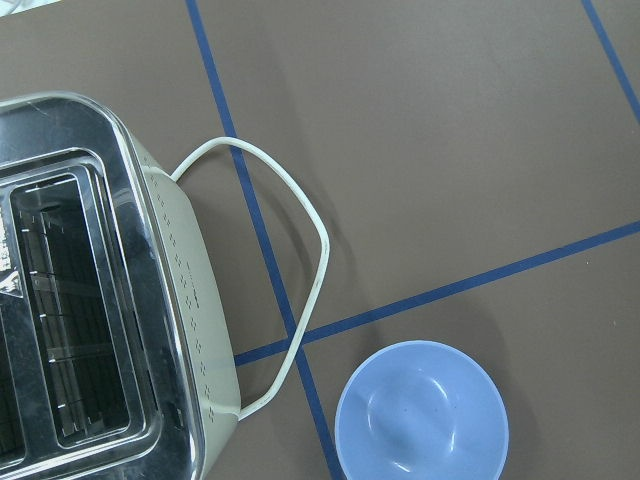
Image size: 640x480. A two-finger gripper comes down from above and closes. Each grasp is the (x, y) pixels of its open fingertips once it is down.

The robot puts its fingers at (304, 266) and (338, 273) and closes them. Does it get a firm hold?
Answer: Yes

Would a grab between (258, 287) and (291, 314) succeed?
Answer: No

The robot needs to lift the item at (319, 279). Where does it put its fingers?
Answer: [[304, 262], [341, 257]]

